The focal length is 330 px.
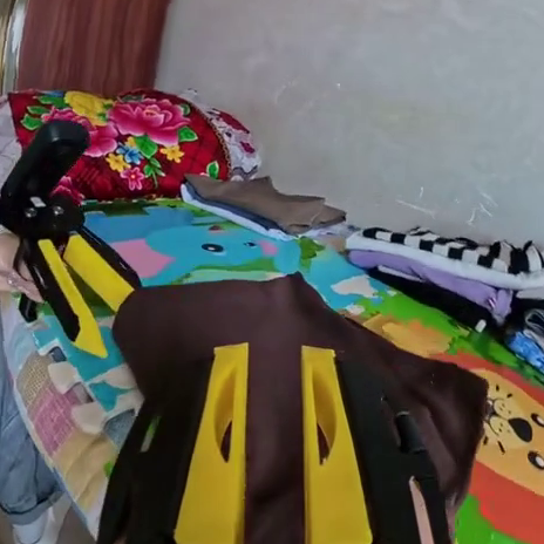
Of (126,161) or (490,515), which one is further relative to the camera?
(126,161)

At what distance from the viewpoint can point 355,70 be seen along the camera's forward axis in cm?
99.7

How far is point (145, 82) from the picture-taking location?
1.529m

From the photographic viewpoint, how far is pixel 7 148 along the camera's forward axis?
26.48 inches

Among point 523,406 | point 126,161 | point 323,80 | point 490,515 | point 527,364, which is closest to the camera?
point 490,515

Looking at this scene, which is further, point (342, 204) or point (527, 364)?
point (342, 204)

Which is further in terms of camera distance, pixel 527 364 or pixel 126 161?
pixel 126 161

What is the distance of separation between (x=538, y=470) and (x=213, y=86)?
5.340ft

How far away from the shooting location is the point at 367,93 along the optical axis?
99.1 cm

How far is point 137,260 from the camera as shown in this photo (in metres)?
0.562

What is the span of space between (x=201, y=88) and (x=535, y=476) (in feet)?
5.585

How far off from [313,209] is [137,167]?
0.509 metres

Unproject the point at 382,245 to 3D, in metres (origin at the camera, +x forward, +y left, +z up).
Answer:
(0.731, -0.250, 0.066)

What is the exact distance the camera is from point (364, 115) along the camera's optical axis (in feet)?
3.338

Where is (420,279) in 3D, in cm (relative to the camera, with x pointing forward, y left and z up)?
(67.4, -31.9, -0.6)

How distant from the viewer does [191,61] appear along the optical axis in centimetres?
142.8

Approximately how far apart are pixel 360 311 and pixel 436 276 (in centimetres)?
22.4

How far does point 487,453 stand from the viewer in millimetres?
284

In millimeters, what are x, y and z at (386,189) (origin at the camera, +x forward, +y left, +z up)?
(1024, -361, 275)

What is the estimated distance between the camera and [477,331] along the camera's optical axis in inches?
23.62

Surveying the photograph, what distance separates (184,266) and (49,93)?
2.941ft

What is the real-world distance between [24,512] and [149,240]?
0.641 metres

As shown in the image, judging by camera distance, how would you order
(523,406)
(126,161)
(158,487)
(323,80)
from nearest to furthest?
(158,487), (523,406), (126,161), (323,80)
